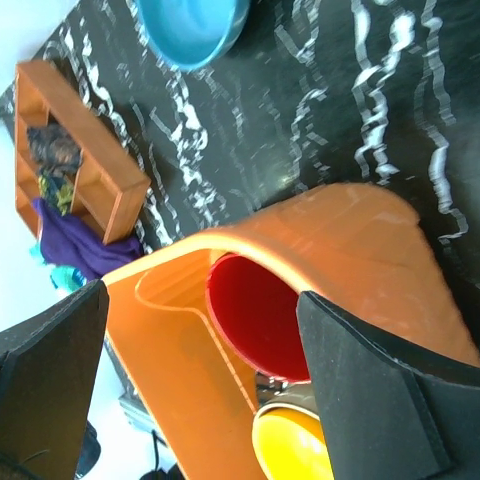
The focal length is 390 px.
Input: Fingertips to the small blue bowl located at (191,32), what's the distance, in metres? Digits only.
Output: 0.300
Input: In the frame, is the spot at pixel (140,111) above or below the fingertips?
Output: above
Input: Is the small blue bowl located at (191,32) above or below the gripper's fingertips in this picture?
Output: above
